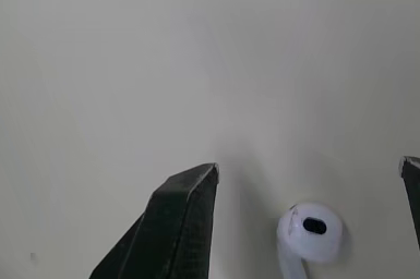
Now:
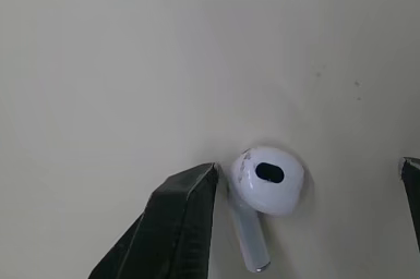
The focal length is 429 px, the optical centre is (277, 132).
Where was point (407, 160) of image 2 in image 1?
on the gripper
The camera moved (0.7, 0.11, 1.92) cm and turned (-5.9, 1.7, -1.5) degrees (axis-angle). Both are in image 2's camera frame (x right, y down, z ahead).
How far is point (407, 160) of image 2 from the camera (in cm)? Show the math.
Same point in image 1: it moves with the camera, so can't triangulate
Estimated depth ≈ 9.7 cm
